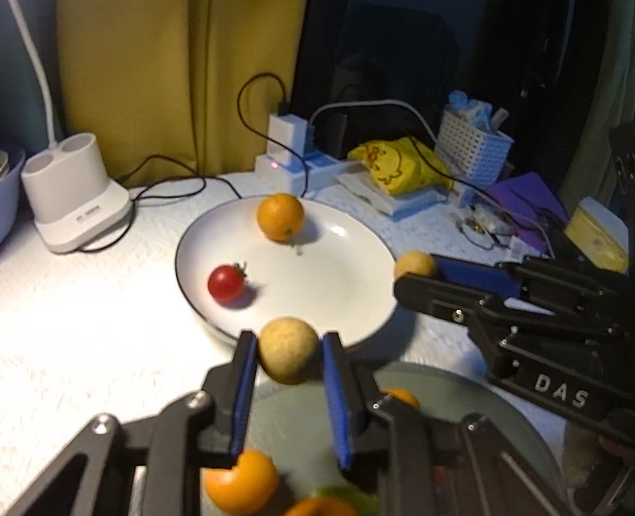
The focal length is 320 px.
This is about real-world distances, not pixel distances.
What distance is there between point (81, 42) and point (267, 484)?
1.245 feet

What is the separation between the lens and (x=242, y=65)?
294mm

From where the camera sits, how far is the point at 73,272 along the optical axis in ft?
0.697

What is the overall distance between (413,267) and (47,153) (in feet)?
1.121

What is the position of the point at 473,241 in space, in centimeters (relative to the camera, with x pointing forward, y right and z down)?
(37.6, 20.5, -2.2)

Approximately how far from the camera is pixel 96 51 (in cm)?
19.8

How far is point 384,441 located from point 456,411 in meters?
0.162

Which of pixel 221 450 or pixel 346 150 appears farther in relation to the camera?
pixel 346 150

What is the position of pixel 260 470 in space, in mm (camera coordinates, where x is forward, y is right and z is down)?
(121, -25, 100)

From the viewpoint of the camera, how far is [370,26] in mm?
403

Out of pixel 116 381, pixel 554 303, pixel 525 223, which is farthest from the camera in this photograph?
pixel 525 223

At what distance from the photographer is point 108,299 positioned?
20.4cm

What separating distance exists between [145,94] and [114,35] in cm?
7.9

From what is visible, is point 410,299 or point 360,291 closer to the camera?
point 410,299

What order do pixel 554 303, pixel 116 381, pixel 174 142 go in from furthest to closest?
pixel 174 142 → pixel 116 381 → pixel 554 303

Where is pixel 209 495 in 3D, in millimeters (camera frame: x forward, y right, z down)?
(109, -47, 111)

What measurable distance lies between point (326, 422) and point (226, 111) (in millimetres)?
332

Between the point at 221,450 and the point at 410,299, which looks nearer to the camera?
the point at 221,450

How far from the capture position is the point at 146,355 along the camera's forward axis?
0.592 feet

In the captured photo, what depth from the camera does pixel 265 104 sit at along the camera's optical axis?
0.341 m

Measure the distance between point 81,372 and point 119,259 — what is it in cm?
11.5

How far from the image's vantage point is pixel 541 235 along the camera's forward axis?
0.355m

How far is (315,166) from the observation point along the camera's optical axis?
1.267 ft
